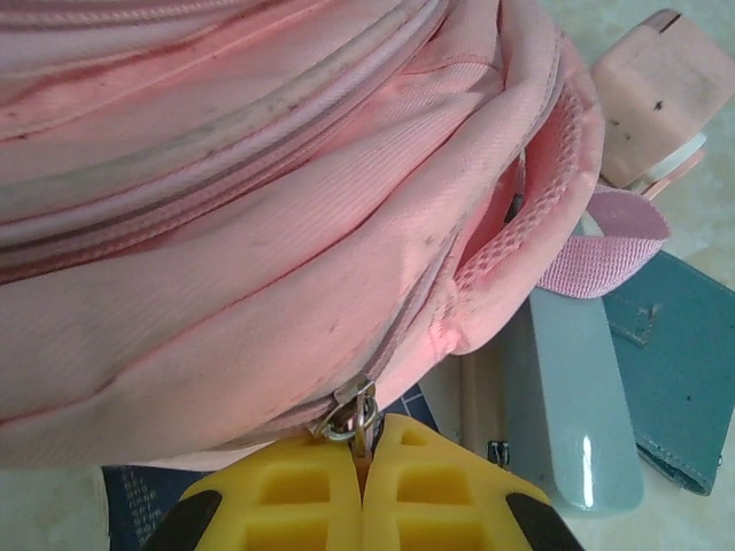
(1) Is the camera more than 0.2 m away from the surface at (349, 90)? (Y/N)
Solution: N
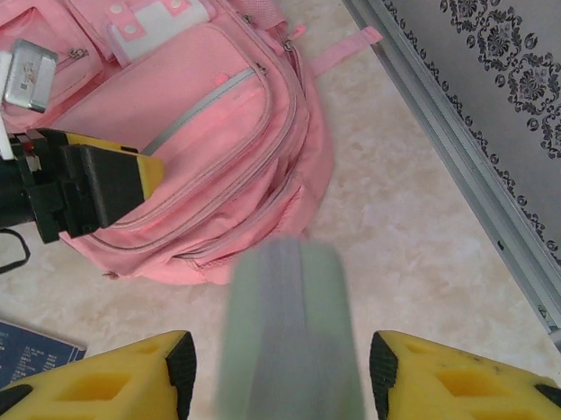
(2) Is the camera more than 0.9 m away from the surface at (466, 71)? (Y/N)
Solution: N
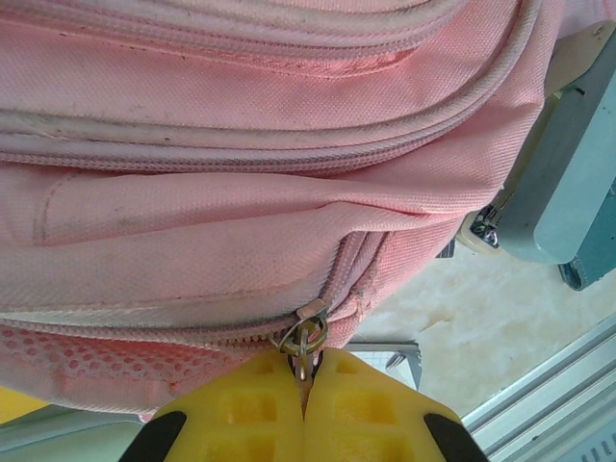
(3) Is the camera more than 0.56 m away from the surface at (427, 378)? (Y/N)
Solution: N
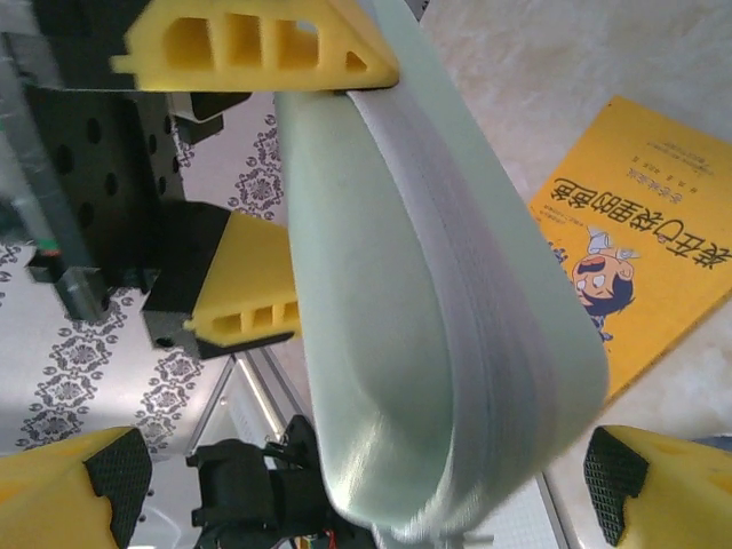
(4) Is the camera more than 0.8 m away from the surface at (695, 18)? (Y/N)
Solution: N
